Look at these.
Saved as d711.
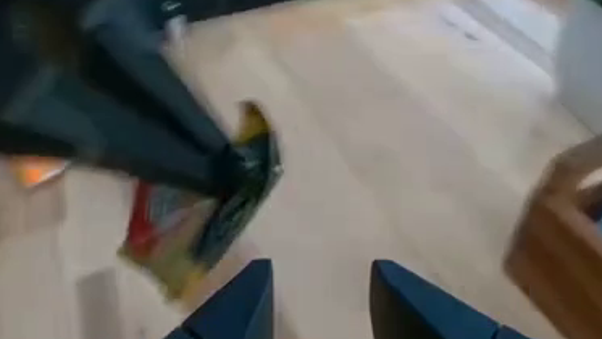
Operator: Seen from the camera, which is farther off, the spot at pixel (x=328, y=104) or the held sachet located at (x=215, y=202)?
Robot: In terms of distance to the camera, between the spot at pixel (x=328, y=104) and the held sachet located at (x=215, y=202) the larger belongs to the spot at pixel (x=328, y=104).
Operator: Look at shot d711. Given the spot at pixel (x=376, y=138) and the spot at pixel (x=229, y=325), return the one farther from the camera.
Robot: Of the two, the spot at pixel (x=376, y=138) and the spot at pixel (x=229, y=325), the farther is the spot at pixel (x=376, y=138).
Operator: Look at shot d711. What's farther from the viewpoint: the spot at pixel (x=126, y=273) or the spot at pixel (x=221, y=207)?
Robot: Of the spot at pixel (x=126, y=273) and the spot at pixel (x=221, y=207), the more remote from the camera is the spot at pixel (x=126, y=273).
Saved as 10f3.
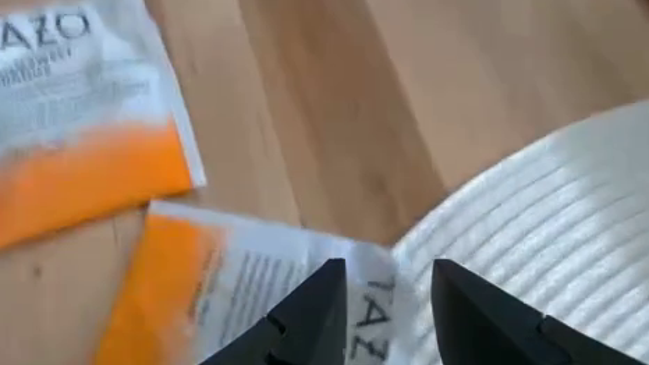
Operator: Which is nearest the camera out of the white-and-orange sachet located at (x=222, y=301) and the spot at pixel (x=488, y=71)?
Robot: Measured from the camera, the closer of the white-and-orange sachet located at (x=222, y=301) and the spot at pixel (x=488, y=71) is the white-and-orange sachet located at (x=222, y=301).
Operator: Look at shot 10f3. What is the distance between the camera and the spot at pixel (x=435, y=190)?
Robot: The spot at pixel (x=435, y=190) is at a depth of 13.4 cm.
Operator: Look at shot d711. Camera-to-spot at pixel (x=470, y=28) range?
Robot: The spot at pixel (x=470, y=28) lies at roughly 40.2 cm from the camera.
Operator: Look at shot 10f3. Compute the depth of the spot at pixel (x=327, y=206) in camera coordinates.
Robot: The distance from the camera to the spot at pixel (x=327, y=206) is 13.3 cm.
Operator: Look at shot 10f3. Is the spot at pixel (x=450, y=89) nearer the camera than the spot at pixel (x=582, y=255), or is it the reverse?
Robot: Of the spot at pixel (x=450, y=89) and the spot at pixel (x=582, y=255), nearest the camera position is the spot at pixel (x=582, y=255).
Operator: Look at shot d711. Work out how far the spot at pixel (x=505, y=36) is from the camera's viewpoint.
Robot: Along the camera's viewing axis, the spot at pixel (x=505, y=36) is 39.2 cm out.
